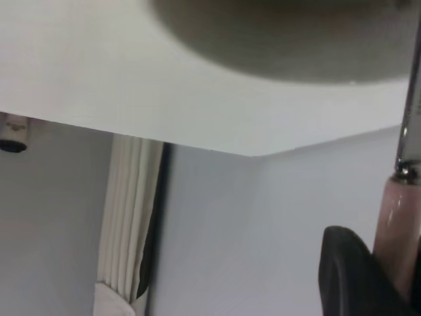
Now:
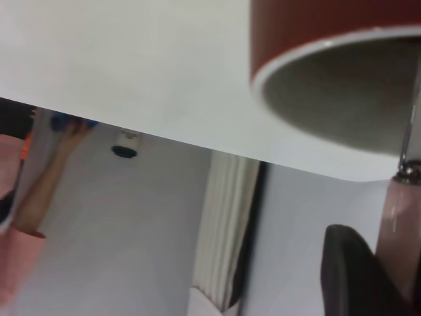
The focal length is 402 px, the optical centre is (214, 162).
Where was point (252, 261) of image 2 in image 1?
[159, 249]
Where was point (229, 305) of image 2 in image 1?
[138, 296]
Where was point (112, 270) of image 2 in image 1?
[4, 276]
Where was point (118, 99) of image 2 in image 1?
out of view
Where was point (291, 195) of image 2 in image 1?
[195, 179]
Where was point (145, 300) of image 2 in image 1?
[44, 304]
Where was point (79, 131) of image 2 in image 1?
out of view
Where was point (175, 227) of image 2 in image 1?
[75, 223]
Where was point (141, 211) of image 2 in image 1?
[35, 209]
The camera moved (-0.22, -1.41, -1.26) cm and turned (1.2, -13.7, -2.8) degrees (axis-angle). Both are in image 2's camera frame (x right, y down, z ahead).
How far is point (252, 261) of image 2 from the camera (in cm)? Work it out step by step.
Match in image 1: (159, 249)
Lens distortion: small
Corrected for the turn = (159, 249) rotated by (-1.2, 13.7, 2.8) degrees = (251, 257)
Disparity in y = 257 − 261 = -4 px, too small to triangulate
Depth by eye ≈ 108.3 cm
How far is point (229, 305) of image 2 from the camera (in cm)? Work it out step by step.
Match in image 1: (138, 296)
Lens distortion: small
Corrected for the turn = (138, 296) rotated by (-1.2, 13.7, 2.8) degrees = (228, 301)
Disparity in y = 301 − 305 = -4 px, too small to triangulate
Depth by eye ≈ 112.8 cm
